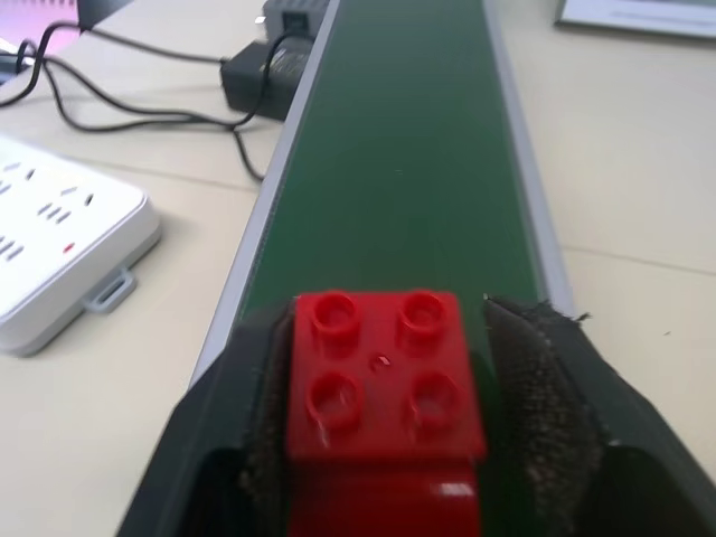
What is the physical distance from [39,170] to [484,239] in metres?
0.24

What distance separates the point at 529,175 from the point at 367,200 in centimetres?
6.2

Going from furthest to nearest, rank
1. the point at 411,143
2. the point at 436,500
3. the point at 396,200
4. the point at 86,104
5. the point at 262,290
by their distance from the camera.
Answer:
the point at 86,104 → the point at 411,143 → the point at 396,200 → the point at 262,290 → the point at 436,500

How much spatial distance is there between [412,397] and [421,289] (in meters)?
0.05

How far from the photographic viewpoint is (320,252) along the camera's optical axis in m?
0.14

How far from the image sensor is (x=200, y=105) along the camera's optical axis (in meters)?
0.34

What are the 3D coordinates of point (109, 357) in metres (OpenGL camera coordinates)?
(-0.114, -0.040, -0.201)

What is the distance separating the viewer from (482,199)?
152mm

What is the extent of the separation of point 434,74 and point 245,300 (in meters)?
0.15

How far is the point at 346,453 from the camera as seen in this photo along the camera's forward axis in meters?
0.07

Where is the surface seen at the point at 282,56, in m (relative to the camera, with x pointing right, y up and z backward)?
(-0.054, 0.153, -0.312)

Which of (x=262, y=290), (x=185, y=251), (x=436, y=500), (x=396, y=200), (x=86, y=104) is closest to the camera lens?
(x=436, y=500)

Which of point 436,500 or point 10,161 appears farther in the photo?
point 10,161

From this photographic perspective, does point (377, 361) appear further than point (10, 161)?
No

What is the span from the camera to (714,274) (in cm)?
22.2

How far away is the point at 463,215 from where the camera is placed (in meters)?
0.15

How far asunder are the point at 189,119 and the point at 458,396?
0.31m

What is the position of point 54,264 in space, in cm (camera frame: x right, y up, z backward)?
(-13.6, 0.3, -19.5)

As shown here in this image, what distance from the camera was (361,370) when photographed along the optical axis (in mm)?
83

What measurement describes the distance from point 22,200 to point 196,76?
0.20 m

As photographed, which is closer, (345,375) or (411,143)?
(345,375)

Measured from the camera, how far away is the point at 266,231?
0.475ft

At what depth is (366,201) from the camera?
0.15 meters
